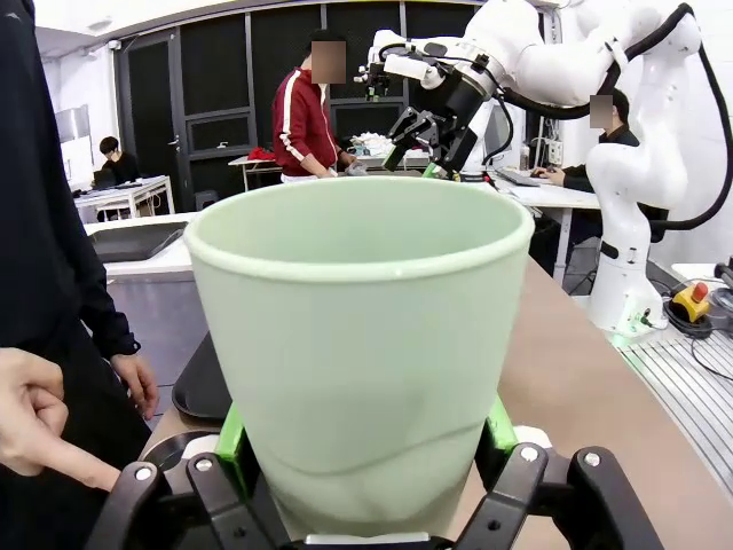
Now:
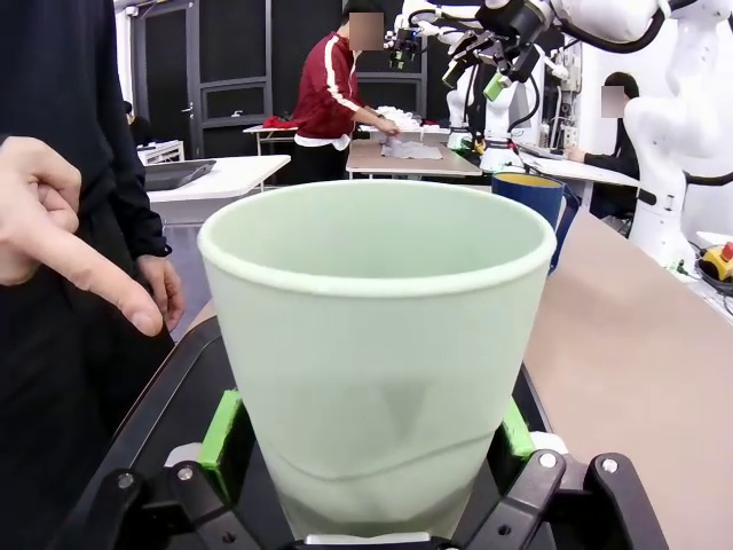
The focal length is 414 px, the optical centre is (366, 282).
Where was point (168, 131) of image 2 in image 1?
[155, 165]
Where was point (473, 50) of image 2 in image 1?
[411, 133]
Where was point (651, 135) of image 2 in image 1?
[613, 186]
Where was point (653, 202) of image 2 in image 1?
[615, 255]
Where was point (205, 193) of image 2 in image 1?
[176, 265]
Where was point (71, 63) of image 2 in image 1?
[12, 222]
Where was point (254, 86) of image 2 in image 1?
[238, 117]
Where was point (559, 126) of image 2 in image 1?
[543, 142]
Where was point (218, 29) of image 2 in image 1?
[199, 61]
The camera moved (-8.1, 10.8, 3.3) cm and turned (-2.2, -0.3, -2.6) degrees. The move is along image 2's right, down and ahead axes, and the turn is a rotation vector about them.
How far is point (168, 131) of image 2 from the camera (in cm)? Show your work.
Match in image 1: (155, 165)
Lens distortion: too large to triangulate
Depth ≈ 437.0 cm
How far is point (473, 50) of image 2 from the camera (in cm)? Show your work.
Match in image 1: (411, 133)
Lens distortion: too large to triangulate
Depth ≈ 54.2 cm
